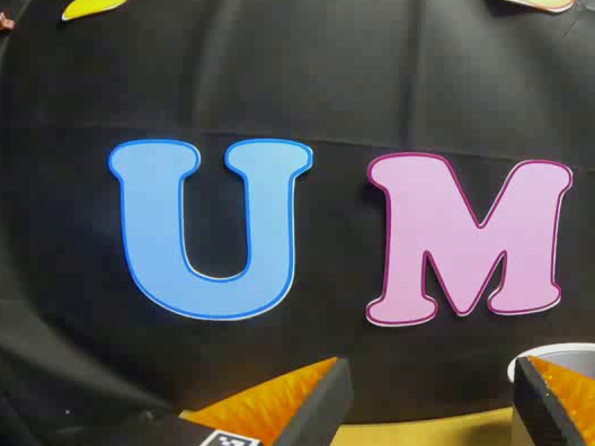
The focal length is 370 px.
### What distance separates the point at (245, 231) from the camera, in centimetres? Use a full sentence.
Measured from the camera, the point at (245, 231) is 53.1 centimetres away.

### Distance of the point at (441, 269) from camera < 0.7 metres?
Yes.

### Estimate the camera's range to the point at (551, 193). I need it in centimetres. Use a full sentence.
Relative to the camera, the point at (551, 193) sits at a depth of 47.4 centimetres.

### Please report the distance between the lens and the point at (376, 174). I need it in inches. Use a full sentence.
The camera sees the point at (376, 174) at a depth of 20.0 inches.

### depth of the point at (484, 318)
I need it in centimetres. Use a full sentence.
The camera sees the point at (484, 318) at a depth of 51.4 centimetres.

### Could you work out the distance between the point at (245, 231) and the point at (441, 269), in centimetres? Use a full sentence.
A straight line from the point at (245, 231) to the point at (441, 269) would be 30.0 centimetres long.

